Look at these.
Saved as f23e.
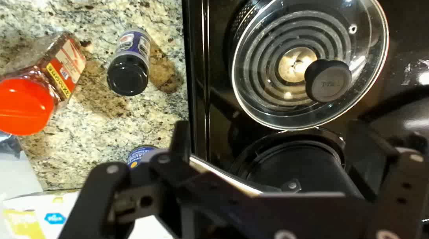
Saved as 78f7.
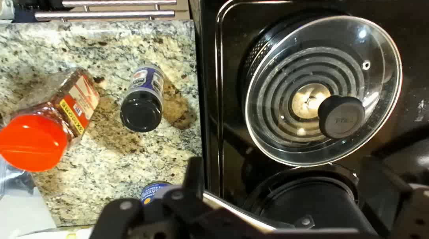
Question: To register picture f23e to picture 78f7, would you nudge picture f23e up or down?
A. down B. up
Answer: A.

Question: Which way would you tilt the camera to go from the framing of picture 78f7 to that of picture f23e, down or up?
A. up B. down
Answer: B.

